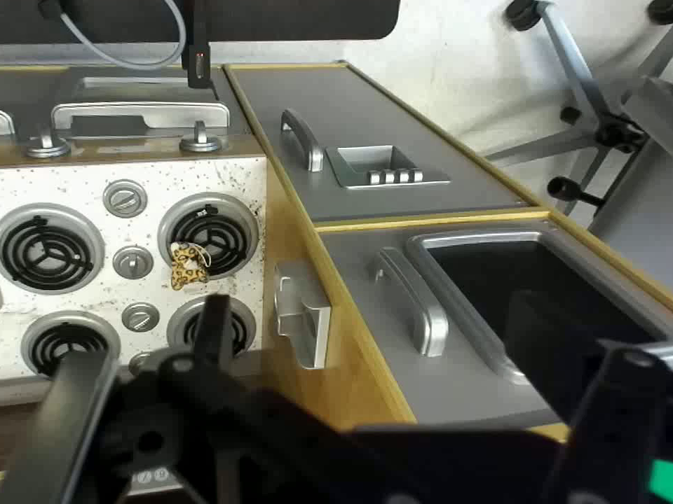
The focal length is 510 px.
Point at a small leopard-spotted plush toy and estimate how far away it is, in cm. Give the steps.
Location: (189, 254)
Edge pixels: (189, 242), (189, 282)
Size in pixels = 282 - 242 = 40 px
Actual size ~ 5.7 cm
Depth = focal length * actual size / size in pixels = 510 * 5.7 / 40 = 72.7 cm
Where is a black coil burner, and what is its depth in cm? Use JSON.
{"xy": [46, 256], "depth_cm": 64.9}
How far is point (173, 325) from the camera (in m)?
0.758
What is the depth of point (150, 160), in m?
0.624
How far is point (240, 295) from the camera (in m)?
0.755
